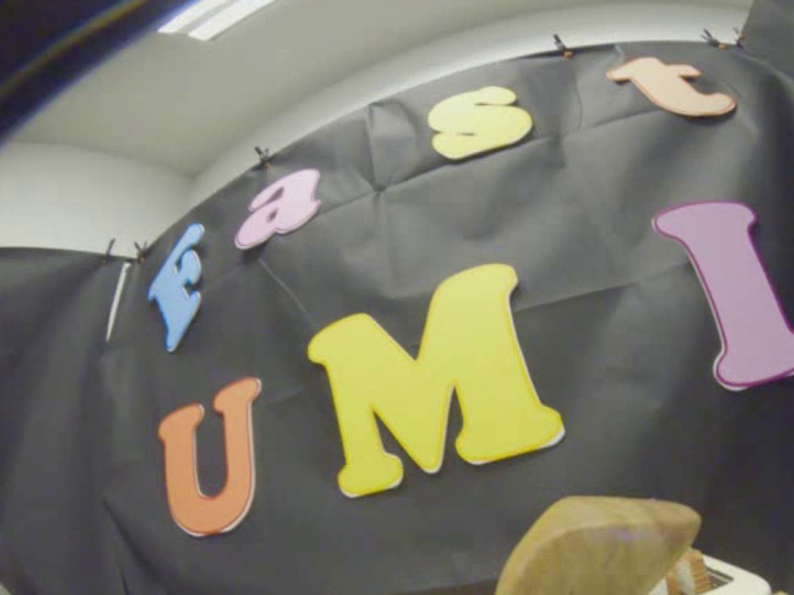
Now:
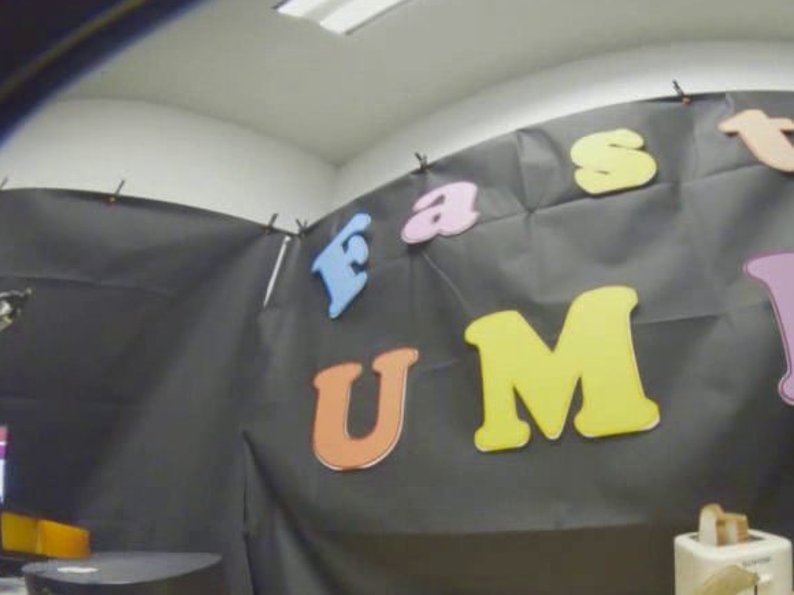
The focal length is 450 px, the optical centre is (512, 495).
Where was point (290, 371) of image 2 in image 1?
[135, 423]
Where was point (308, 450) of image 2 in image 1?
[166, 516]
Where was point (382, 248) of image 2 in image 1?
[217, 260]
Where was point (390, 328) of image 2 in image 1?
[230, 356]
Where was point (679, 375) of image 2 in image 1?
[582, 370]
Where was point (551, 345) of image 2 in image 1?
[412, 351]
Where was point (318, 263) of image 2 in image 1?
[153, 288]
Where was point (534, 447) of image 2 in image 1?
[412, 485]
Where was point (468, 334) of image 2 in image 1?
[312, 350]
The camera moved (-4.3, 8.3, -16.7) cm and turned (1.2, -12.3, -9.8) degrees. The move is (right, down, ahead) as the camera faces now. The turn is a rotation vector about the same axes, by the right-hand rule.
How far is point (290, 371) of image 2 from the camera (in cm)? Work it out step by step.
Same point in image 1: (135, 423)
Lens distortion: too large to triangulate
Depth by eye ≈ 114.5 cm
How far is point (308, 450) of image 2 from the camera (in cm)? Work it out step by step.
Same point in image 1: (166, 516)
Lens distortion: too large to triangulate
Depth by eye ≈ 108.2 cm
